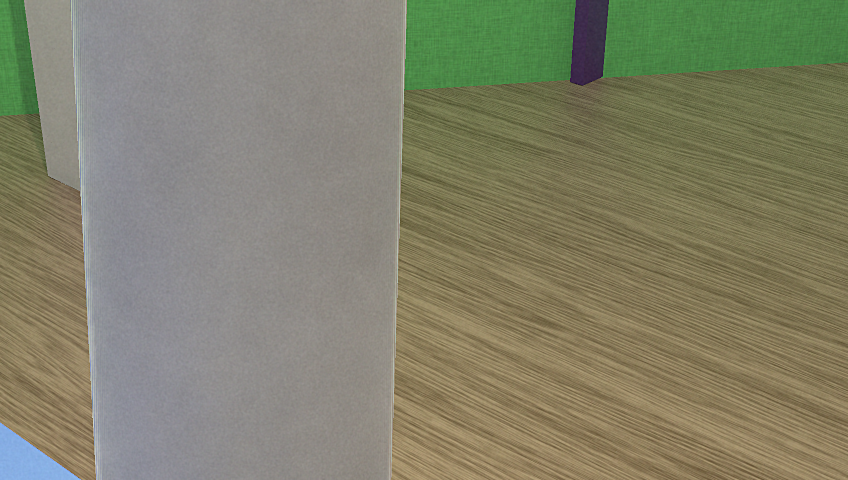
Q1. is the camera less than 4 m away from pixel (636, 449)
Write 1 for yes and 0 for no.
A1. 1

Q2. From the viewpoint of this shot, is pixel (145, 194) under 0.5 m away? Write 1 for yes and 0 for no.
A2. 1

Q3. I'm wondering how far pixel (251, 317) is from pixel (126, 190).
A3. around 0.040 m

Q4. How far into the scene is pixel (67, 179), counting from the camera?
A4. around 2.950 m

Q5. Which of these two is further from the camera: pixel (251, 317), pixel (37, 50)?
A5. pixel (37, 50)

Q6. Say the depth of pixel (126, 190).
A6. around 0.279 m

